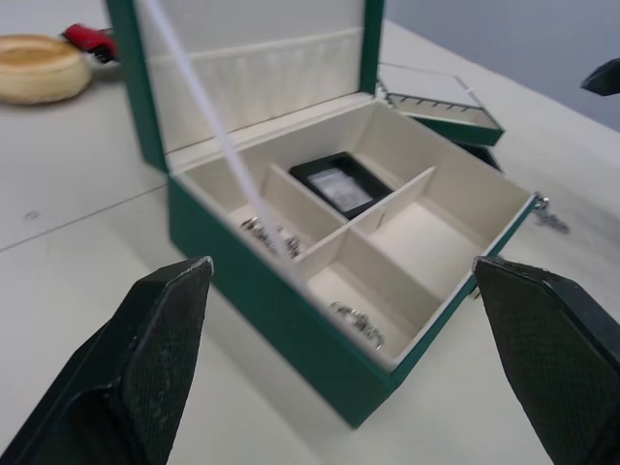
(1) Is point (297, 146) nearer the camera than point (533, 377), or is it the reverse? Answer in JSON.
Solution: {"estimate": "point (533, 377)"}
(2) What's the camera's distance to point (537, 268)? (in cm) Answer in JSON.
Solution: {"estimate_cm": 8.1}
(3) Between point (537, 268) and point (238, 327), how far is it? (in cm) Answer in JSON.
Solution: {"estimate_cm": 18.1}
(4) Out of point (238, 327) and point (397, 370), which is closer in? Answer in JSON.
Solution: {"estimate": "point (397, 370)"}
